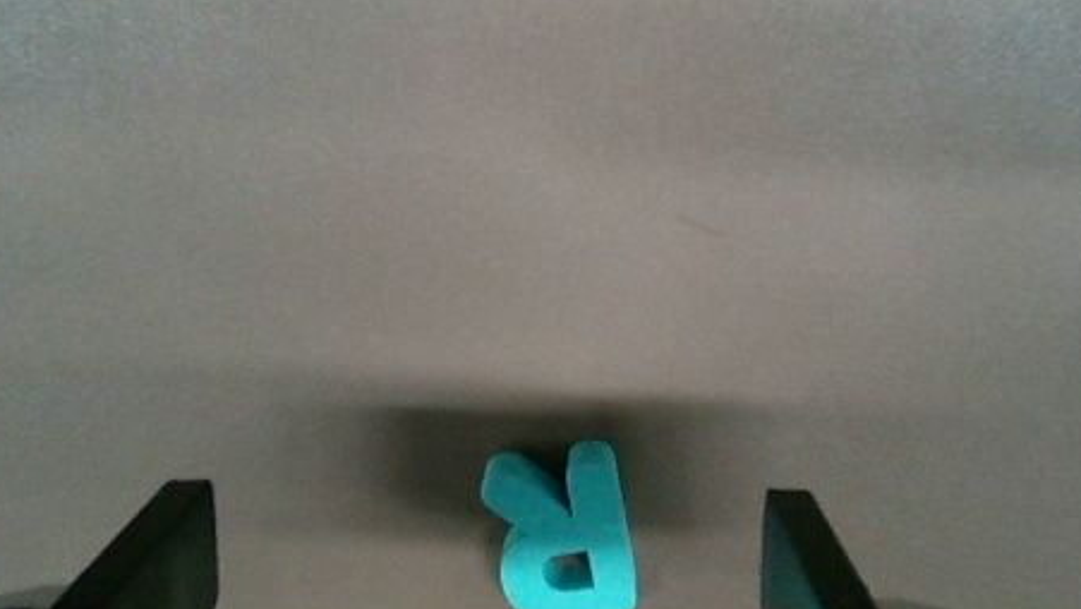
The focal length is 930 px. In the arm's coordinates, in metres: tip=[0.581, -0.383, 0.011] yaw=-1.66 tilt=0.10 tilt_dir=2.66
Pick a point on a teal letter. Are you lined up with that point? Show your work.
Teal letter: pixel (566, 567)
Spot straight below the gripper: (496, 500)
Error right in the picture ≈ 0.013 m
Error up in the picture ≈ -0.017 m
Picture right, in the arm's axes = (cos(yaw), sin(yaw)) = (cos(-1.66), sin(-1.66)) = (-0.089, -0.996)
Picture up, in the arm's axes = (-sin(yaw), cos(yaw)) = (0.996, -0.089)
Move = error right · picture right + error up · picture up = 0.013 · (-0.089, -0.996) + (-0.017) · (0.996, -0.089) = (-0.018, -0.011) m
Target = tip + move = (0.581, -0.383) + (-0.018, -0.011) = (0.563, -0.394) m
Length of the move = √((-0.018)² + (-0.011)²) = 0.021 m
Lined up (within 0.02 m)? 0.021 ≥ 0.02, so no
